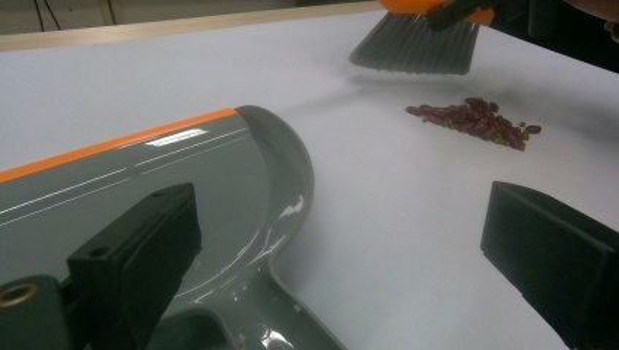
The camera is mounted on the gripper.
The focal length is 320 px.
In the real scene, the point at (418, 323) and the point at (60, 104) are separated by 28.0 centimetres, point to point.
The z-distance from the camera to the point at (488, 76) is 39.4 centimetres.
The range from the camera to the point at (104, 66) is 28.0 centimetres.
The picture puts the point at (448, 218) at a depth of 20.5 centimetres.
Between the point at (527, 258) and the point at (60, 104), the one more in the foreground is the point at (527, 258).
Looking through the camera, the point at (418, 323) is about 15.1 centimetres away.
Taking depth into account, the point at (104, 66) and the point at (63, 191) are 15.9 centimetres apart.
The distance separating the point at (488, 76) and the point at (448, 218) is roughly 27.7 centimetres.
